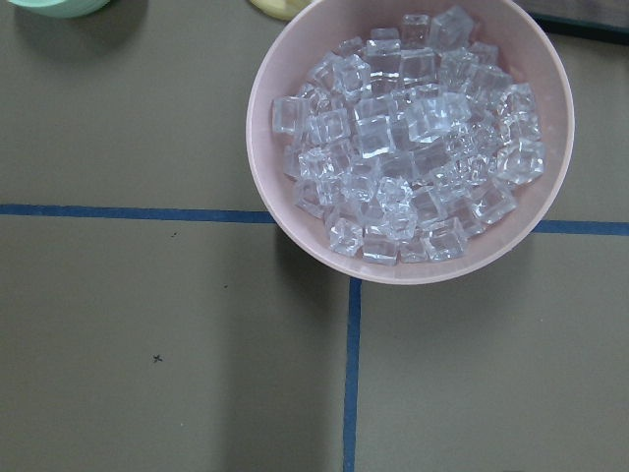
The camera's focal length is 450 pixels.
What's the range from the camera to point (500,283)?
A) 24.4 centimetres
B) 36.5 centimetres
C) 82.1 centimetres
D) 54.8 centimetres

B)

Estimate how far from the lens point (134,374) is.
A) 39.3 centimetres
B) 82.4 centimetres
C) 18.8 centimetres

A)

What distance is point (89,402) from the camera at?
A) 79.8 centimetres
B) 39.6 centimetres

B)

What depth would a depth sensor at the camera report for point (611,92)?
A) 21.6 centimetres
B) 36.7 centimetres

B)

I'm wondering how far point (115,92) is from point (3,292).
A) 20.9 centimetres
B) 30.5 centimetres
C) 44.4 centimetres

A)

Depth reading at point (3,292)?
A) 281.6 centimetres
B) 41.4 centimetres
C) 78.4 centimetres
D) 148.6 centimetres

B)

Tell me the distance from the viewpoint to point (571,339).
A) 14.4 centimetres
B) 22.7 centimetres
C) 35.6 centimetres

C)

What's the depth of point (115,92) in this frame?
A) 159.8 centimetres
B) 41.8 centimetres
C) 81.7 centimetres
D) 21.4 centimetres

B)

